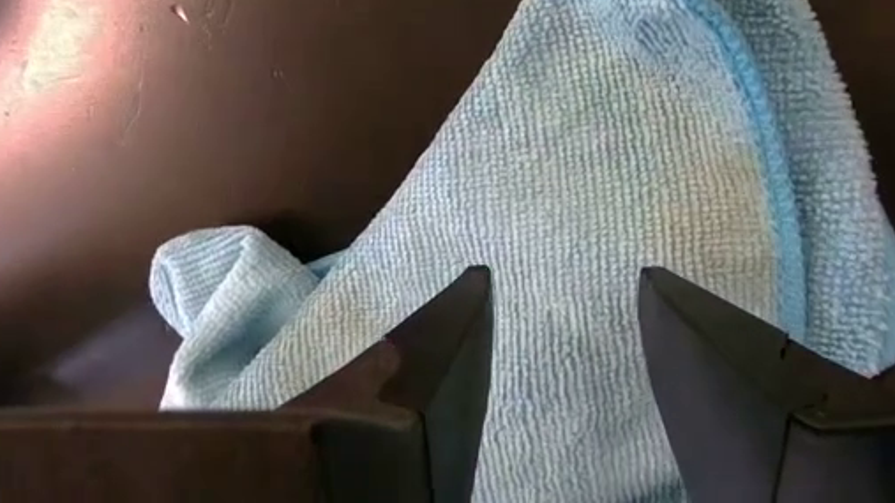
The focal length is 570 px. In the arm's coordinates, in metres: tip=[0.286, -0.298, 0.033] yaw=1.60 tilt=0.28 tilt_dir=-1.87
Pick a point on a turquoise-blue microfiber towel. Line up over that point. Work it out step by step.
Turquoise-blue microfiber towel: pixel (648, 142)
Spot straight below the gripper: (583, 256)
Offset right in the picture ≈ 0.013 m
Offset up in the picture ≈ 0.027 m
Picture right, in the arm's axes = (cos(yaw), sin(yaw)) = (cos(1.60), sin(1.60)) = (-0.029, 1.000)
Picture up, in the arm's axes = (-sin(yaw), cos(yaw)) = (-1.000, -0.029)
Move = offset right * picture right + offset up * picture up = 0.013 * (-0.029, 1.000) + 0.027 * (-1.000, -0.029) = (-0.027, 0.012) m
Target = tip + move = (0.286, -0.298) + (-0.027, 0.012) = (0.259, -0.286) m
Distance to move = sqrt((-0.027)^2 + 0.012^2) = 0.030 m
Lined up already (within 0.02 m)? 0.030 >= 0.02, so no
